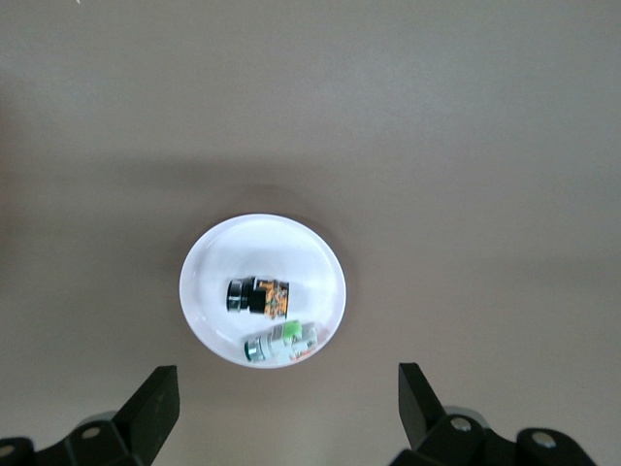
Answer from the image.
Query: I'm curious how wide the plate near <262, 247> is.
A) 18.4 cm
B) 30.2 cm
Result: A
